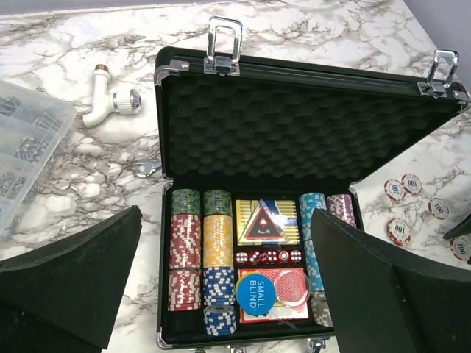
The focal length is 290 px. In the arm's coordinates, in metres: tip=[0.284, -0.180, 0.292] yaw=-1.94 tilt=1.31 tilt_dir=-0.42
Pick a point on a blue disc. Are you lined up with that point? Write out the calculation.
Blue disc: pixel (255, 290)
Spot straight below the gripper: (195, 271)
Error right in the picture ≈ 0.077 m
Error up in the picture ≈ -0.022 m
Picture right, in the arm's axes = (cos(yaw), sin(yaw)) = (cos(-1.94), sin(-1.94)) = (-0.361, -0.933)
Picture up, in the arm's axes = (-sin(yaw), cos(yaw)) = (0.933, -0.361)
Move = error right * picture right + error up * picture up = 0.077 * (-0.361, -0.933) + (-0.022) * (0.933, -0.361) = (-0.048, -0.064) m
Target = tip + move = (0.284, -0.180) + (-0.048, -0.064) = (0.236, -0.244) m
Distance to move = sqrt((-0.048)^2 + (-0.064)^2) = 0.080 m
Lined up (within 0.02 m)? 0.080 >= 0.02, so no
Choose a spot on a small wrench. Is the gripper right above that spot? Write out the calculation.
Small wrench: pixel (151, 165)
Spot straight below the gripper: (195, 271)
Error right in the picture ≈ -0.075 m
Error up in the picture ≈ 0.157 m
Picture right, in the arm's axes = (cos(yaw), sin(yaw)) = (cos(-1.94), sin(-1.94)) = (-0.361, -0.933)
Picture up, in the arm's axes = (-sin(yaw), cos(yaw)) = (0.933, -0.361)
Move = error right * picture right + error up * picture up = -0.075 * (-0.361, -0.933) + 0.157 * (0.933, -0.361) = (0.174, 0.013) m
Target = tip + move = (0.284, -0.180) + (0.174, 0.013) = (0.458, -0.167) m
Distance to move = sqrt(0.174^2 + 0.013^2) = 0.174 m
Lined up (within 0.02 m)? 0.174 >= 0.02, so no
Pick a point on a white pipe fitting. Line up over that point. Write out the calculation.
White pipe fitting: pixel (125, 102)
Spot straight below the gripper: (195, 271)
Error right in the picture ≈ -0.121 m
Error up in the picture ≈ 0.243 m
Picture right, in the arm's axes = (cos(yaw), sin(yaw)) = (cos(-1.94), sin(-1.94)) = (-0.361, -0.933)
Picture up, in the arm's axes = (-sin(yaw), cos(yaw)) = (0.933, -0.361)
Move = error right * picture right + error up * picture up = -0.121 * (-0.361, -0.933) + 0.243 * (0.933, -0.361) = (0.270, 0.025) m
Target = tip + move = (0.284, -0.180) + (0.270, 0.025) = (0.554, -0.155) m
Distance to move = sqrt(0.270^2 + 0.025^2) = 0.271 m
Lined up to begin with (within 0.02 m)? 0.271 >= 0.02, so no
